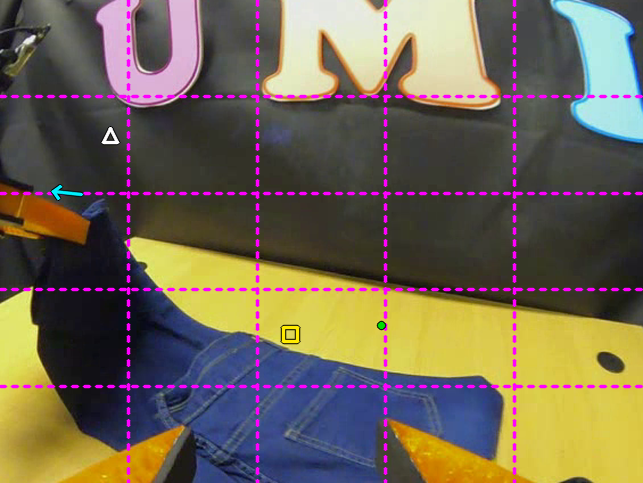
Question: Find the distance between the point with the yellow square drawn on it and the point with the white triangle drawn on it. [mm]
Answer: roughly 631 millimeters

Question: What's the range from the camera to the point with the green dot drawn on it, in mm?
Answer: roughly 517 millimeters

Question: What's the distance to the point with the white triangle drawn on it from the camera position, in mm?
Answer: roughly 685 millimeters

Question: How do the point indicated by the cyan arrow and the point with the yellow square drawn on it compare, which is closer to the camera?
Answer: the point with the yellow square drawn on it

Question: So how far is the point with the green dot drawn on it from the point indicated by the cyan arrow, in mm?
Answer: roughly 931 millimeters

